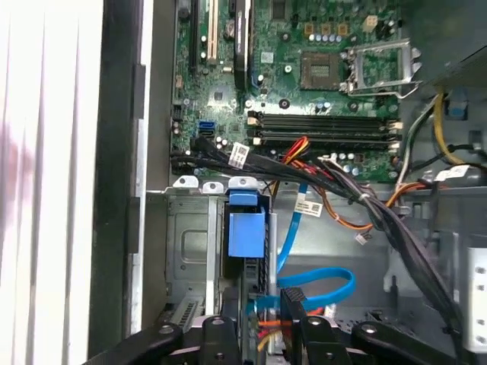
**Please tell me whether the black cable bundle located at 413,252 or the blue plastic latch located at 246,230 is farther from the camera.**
black cable bundle

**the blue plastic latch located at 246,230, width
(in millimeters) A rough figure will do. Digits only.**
21

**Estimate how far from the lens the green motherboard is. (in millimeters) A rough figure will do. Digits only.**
327

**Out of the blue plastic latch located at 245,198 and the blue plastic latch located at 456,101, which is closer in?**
blue plastic latch located at 245,198

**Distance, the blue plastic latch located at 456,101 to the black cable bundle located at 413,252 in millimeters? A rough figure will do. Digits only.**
213

